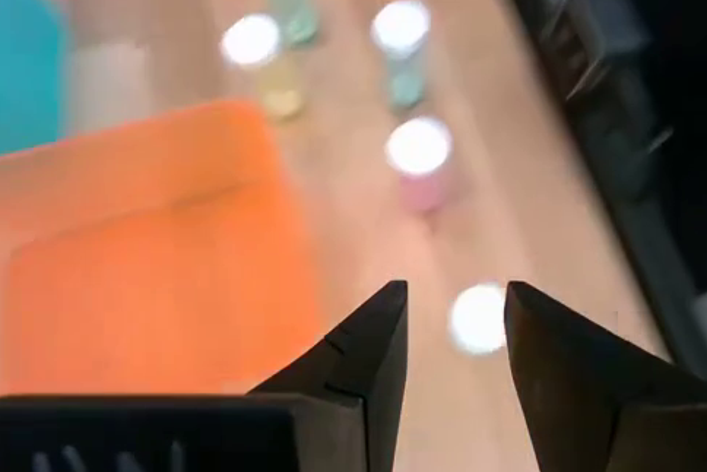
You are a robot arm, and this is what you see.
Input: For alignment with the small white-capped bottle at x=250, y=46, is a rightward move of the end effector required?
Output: no
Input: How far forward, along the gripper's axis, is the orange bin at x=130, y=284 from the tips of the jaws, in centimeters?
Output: approximately 14.0 cm
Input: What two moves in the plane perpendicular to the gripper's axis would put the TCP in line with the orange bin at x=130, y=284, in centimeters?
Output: left by 16.8 cm, down by 6.4 cm
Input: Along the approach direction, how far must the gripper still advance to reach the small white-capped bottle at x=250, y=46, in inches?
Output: approximately 6.0 in
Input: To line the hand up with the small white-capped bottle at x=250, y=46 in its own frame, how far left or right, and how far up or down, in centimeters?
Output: left by 9.1 cm, up by 6.1 cm
